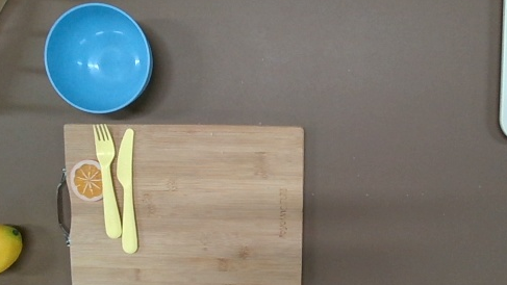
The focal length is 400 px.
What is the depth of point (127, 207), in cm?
55.8
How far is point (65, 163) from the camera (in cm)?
57.1
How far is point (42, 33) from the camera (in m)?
0.552
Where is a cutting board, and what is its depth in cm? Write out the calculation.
Location: (206, 219)
Endpoints: (57, 207), (302, 212)
Size in pixels = sqrt((302 - 57)^2 + (212 - 207)^2) = 245 px
Actual size ≈ 35.2 cm
Depth = focal length * actual size / size in pixels = 400 * 35.2 / 245 = 57.5 cm
